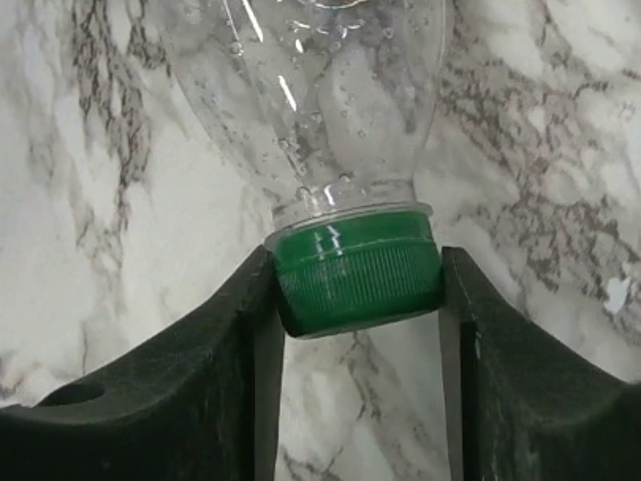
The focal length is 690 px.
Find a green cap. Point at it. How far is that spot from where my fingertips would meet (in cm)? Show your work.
Where the fingertips would meet: pixel (362, 258), depth ≈ 14.9 cm
Green cap: pixel (356, 277), depth ≈ 11.9 cm
Forward = object depth - fingertip depth = 11.9 - 14.9 = -3.0 cm
Right of the fingertips ≈ 0.0 cm
Down from the fingertips ≈ 0.0 cm
Distance = √(forward² + right² + down²) = √((-3.0)² + 0.0² + 0.0²) = 3.0 cm
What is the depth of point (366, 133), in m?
0.125
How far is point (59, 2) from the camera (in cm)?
23.2
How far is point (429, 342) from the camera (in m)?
0.181
